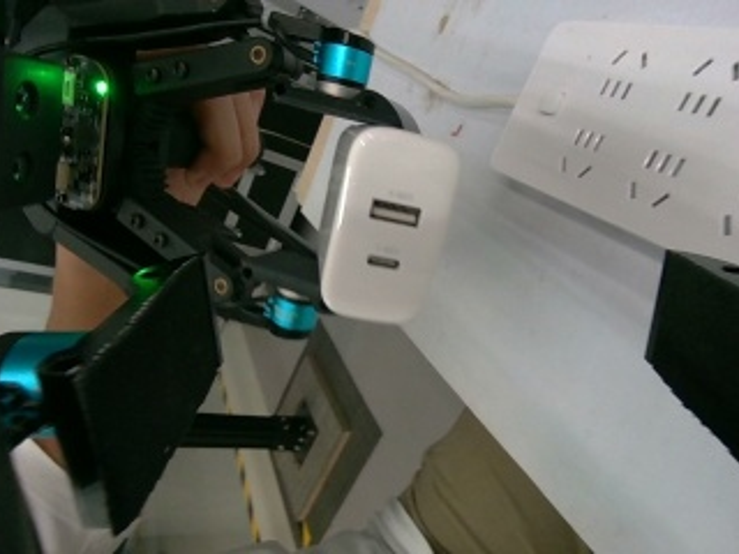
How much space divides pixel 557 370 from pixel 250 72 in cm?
19.9

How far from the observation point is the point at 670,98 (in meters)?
0.202

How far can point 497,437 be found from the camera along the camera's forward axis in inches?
10.89

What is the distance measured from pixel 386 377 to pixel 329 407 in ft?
1.053

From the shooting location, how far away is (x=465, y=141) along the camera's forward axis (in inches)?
14.16

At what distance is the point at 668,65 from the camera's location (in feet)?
0.676

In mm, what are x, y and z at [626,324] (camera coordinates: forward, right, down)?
(227, 119, 22)

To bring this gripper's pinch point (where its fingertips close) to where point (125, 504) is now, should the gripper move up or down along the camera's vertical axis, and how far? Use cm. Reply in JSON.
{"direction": "down", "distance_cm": 2.3}

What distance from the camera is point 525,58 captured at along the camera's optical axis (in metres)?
0.324

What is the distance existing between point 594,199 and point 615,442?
0.109 metres

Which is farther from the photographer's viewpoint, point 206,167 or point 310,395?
point 310,395

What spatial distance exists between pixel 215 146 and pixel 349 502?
1376 millimetres

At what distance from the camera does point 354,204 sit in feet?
0.412

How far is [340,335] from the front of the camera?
163.7cm

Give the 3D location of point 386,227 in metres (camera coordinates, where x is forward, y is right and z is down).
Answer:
(0.129, 0.005, -0.013)

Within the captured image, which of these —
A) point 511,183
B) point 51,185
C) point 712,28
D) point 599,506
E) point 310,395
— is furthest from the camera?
point 310,395

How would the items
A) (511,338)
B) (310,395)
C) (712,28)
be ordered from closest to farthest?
1. (712,28)
2. (511,338)
3. (310,395)

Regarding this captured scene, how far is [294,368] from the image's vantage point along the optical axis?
74.45 inches

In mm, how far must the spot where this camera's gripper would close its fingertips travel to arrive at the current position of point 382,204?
31

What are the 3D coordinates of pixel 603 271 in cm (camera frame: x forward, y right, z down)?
(24.3, 11.5, -0.3)

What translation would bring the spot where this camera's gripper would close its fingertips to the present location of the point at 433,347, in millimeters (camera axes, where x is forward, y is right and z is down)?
(228, 32, 39)

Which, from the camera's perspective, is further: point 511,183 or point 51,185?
point 511,183

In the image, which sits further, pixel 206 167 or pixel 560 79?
pixel 560 79

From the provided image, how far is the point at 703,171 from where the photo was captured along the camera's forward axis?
7.28 inches

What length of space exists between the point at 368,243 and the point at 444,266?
0.226 m

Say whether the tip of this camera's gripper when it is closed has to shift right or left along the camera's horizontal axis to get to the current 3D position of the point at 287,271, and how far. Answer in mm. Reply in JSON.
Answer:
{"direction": "left", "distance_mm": 39}

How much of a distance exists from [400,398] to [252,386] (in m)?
1.085
